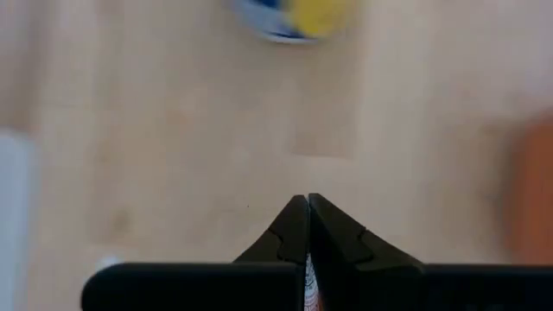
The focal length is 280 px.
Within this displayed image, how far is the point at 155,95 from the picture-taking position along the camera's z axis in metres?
0.205

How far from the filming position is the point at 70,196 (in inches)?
7.93

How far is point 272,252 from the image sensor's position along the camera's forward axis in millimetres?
62

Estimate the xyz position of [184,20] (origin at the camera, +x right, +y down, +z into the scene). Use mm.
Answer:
(-70, -102, 207)

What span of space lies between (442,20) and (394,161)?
11.3 centimetres

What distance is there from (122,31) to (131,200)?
0.414ft

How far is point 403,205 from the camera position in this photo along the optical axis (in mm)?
201

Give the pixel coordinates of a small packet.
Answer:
[308, 289]

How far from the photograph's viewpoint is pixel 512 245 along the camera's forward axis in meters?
0.199

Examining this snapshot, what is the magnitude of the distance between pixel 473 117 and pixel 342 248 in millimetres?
197

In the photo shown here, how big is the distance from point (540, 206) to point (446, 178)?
0.070 m

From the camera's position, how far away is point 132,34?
0.207 metres

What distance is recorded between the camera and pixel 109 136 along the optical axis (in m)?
0.203

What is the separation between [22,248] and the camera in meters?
0.200

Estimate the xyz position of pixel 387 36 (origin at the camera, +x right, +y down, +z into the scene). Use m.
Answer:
(0.082, -0.089, 0.207)
